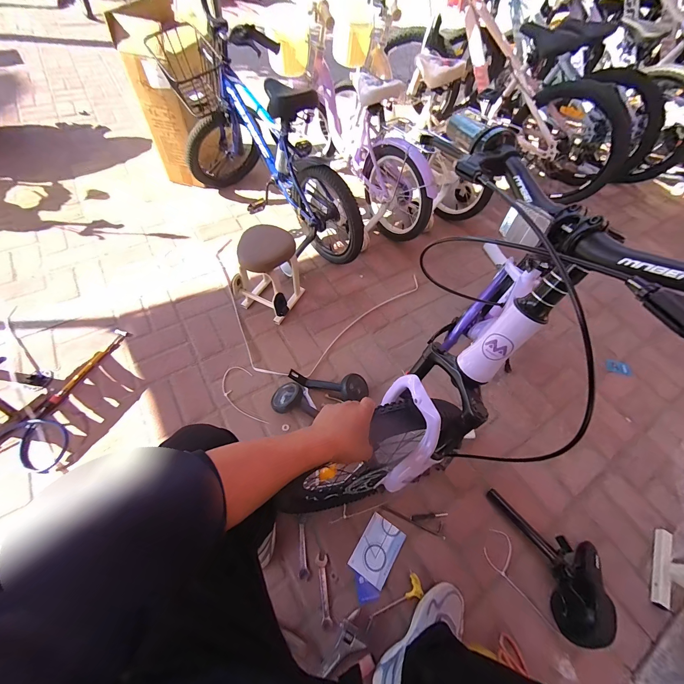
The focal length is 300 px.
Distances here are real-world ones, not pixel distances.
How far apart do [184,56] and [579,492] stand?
1.919m

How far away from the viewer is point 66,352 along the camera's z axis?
107.9 centimetres

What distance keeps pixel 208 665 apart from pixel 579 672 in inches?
34.67

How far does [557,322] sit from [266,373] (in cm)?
119.8

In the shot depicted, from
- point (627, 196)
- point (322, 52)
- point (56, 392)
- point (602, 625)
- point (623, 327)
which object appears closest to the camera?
point (602, 625)

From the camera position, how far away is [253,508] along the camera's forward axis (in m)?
0.366

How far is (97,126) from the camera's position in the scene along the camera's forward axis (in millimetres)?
1615

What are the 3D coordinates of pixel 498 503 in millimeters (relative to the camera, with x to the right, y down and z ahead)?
(462, 476, 879)

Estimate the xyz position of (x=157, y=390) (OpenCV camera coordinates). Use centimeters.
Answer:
(-61.4, 16.3, 99.3)

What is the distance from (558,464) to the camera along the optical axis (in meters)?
0.931

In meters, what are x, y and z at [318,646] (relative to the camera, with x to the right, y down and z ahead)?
(-0.053, 0.692, 0.678)

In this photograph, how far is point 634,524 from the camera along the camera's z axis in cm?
86.6

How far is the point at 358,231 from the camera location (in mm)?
1096

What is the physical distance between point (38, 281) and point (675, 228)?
313.2cm

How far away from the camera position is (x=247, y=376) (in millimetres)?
1034

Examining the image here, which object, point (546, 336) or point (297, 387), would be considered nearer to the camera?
point (297, 387)

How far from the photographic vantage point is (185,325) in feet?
3.725

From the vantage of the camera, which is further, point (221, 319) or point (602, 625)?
point (221, 319)

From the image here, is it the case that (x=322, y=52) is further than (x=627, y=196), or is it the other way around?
(x=627, y=196)

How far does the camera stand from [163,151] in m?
1.341

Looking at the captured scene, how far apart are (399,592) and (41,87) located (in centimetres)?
269.1

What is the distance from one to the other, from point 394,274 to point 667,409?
1134mm

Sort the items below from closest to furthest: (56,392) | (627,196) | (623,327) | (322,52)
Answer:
1. (56,392)
2. (322,52)
3. (623,327)
4. (627,196)
